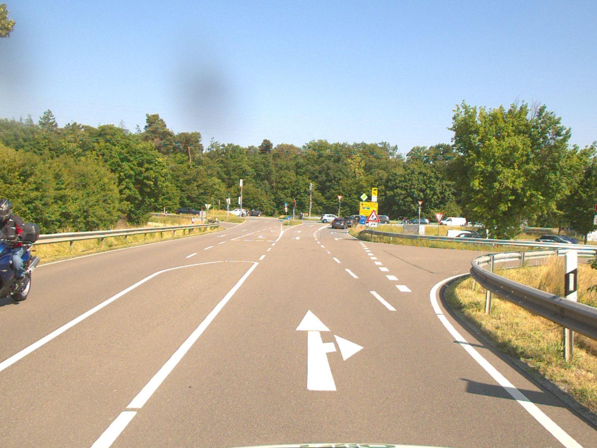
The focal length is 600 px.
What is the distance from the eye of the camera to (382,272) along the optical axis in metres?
19.0

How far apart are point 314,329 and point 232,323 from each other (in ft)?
4.31

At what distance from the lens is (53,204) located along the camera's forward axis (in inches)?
1794

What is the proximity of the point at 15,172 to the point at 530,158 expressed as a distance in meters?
34.8

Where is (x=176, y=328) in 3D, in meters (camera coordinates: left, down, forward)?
(1.70, 1.39, 8.44)

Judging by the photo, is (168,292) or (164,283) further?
(164,283)

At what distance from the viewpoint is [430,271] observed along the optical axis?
20.0 m

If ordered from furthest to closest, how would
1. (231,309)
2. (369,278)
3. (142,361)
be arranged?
(369,278) > (231,309) > (142,361)

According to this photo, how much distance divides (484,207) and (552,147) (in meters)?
5.86

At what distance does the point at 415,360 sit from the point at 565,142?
36.5 meters

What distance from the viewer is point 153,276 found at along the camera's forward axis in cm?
1576

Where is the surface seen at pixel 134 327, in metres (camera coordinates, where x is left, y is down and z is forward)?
(2.30, 1.38, 8.55)

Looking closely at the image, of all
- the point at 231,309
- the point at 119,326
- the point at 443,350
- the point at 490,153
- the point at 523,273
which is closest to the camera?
the point at 443,350

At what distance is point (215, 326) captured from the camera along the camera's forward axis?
8687 millimetres

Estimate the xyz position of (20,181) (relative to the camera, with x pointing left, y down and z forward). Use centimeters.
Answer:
(1869, -273, 4101)

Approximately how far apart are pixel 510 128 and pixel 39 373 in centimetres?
3877

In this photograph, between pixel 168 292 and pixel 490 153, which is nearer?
pixel 168 292

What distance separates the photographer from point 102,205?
175 feet

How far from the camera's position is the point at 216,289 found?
13.1 m

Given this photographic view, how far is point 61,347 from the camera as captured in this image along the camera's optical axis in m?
7.20

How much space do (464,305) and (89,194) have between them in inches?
1752

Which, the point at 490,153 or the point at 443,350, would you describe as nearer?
the point at 443,350

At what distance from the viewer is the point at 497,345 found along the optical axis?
25.4ft
